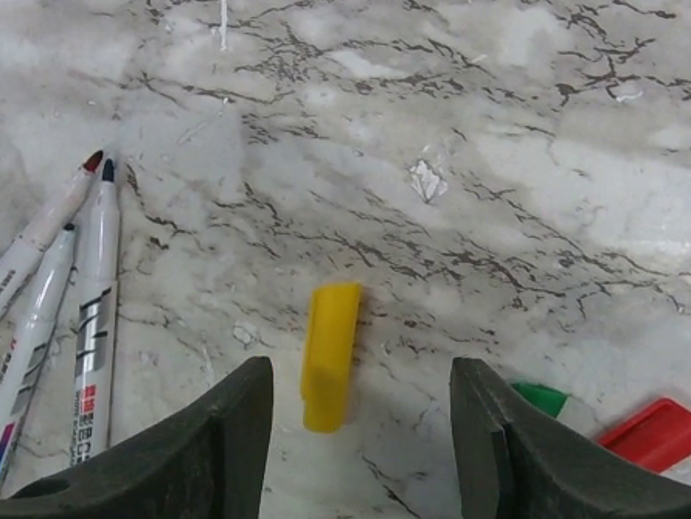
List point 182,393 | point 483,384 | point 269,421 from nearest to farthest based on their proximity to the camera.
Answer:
1. point 483,384
2. point 269,421
3. point 182,393

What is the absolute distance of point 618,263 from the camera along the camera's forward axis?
15.3 centimetres

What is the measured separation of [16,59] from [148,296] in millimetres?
88

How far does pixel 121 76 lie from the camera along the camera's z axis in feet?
0.635

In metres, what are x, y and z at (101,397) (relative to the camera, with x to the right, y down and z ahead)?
(-0.073, 0.042, 0.188)

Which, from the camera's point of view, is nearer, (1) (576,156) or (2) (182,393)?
(1) (576,156)

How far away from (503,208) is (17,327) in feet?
0.495

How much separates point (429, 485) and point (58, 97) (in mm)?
164

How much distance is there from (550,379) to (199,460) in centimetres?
10.2

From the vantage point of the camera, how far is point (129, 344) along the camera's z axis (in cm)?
19.3

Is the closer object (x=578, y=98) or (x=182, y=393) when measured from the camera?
(x=578, y=98)

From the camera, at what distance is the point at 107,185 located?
0.188m

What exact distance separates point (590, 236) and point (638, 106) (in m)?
0.035

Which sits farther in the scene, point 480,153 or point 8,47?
point 8,47

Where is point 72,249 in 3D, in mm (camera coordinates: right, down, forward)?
(-84, -3, 195)

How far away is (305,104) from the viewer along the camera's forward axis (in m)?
0.177

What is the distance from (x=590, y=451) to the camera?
84 mm

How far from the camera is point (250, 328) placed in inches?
7.14

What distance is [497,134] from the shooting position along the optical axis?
0.162 m

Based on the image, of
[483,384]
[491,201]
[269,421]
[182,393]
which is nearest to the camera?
[483,384]

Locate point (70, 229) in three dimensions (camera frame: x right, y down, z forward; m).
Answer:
(-0.083, -0.009, 0.193)

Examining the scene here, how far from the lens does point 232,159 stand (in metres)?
0.183

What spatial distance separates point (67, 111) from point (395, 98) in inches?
4.11
